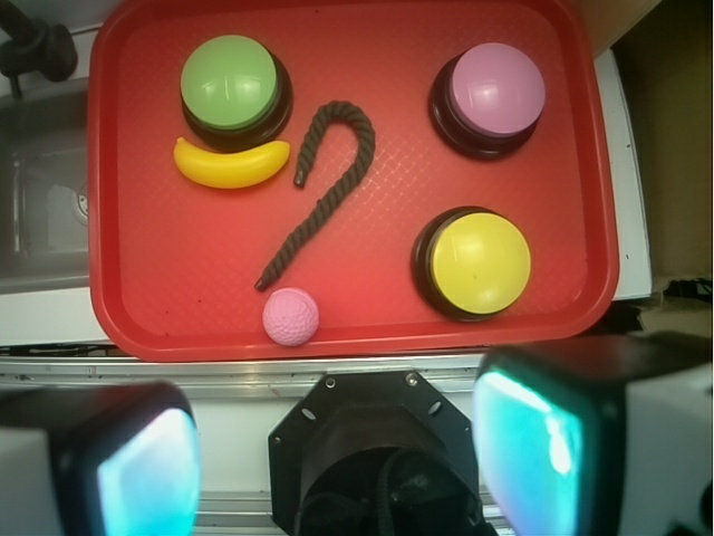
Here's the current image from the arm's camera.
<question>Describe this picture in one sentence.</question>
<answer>A red tray holds three round domed buttons in green, pink and yellow, along with a toy banana, a piece of dark rope and a small pink ball, with parts of a gripper visible at the bottom.</answer>
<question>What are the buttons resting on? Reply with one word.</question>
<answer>Tray</answer>
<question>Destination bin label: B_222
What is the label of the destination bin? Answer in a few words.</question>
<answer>Bin label B_222</answer>
<question>How far into the scene is the smooth domed pink button @ <497, 89>, counting from the camera in millimeters? No need to be exact.</question>
<answer>267mm</answer>
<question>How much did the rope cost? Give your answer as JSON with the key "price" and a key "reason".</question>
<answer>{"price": null, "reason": "The cost of the rope can't be told from a photo."}</answer>
<question>Are the camera and the spot at pixel <418, 93> less than 150mm apart? Return a boolean.</question>
<answer>false</answer>
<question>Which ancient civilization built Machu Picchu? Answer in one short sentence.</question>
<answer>The Inca built Machu Picchu.</answer>
<question>Give the depth of the pink ball @ <291, 315> relative to the camera. (Unit: millimeters) No need to be exact.</question>
<answer>257mm</answer>
<question>What's the straight distance from the pink ball @ <291, 315> over to the spot at pixel <693, 209> in millimeters? No need to be exact.</question>
<answer>340mm</answer>
